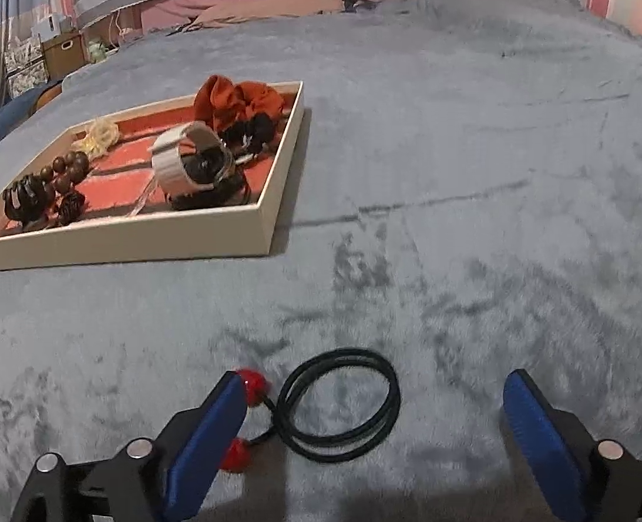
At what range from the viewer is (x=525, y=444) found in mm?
83

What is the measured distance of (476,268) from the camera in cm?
18.7

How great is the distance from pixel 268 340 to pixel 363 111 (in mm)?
292

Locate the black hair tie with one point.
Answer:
(339,411)

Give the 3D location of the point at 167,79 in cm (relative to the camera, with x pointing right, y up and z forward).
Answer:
(-30.5, 34.6, 59.4)

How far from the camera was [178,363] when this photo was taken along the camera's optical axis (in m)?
0.16

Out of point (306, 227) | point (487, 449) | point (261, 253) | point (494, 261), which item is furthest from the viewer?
point (306, 227)

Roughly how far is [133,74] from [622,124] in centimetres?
95.6

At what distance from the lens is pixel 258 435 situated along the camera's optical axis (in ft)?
0.44

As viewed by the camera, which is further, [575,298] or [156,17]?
[156,17]

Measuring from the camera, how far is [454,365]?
14.6 cm

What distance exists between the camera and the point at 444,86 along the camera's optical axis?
0.43m

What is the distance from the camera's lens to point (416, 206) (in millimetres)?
236

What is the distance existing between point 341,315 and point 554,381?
107mm

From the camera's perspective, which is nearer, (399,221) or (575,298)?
(575,298)

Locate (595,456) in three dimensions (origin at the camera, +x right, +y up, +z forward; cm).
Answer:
(6.1, -4.4, 5.6)

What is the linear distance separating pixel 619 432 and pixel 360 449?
119 mm

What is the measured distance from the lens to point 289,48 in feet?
2.18
